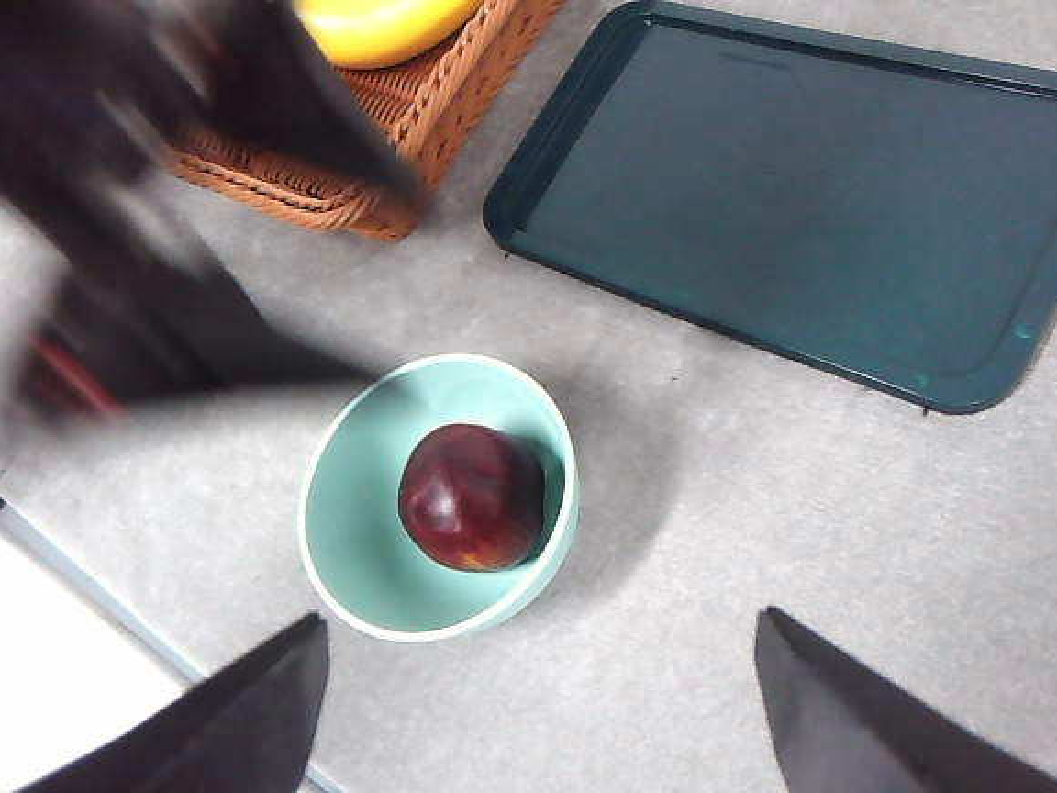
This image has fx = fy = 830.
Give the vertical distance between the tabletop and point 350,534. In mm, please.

about 48 millimetres

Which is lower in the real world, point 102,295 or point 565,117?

point 565,117

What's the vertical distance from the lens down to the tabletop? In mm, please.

about 334 millimetres

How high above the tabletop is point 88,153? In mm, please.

about 221 millimetres

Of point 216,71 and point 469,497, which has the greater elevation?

point 216,71

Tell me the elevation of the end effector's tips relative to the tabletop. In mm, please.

about 216 millimetres

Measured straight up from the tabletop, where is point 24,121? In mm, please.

about 233 millimetres

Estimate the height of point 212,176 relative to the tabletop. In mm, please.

about 60 millimetres

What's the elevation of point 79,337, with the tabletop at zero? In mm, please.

about 193 millimetres

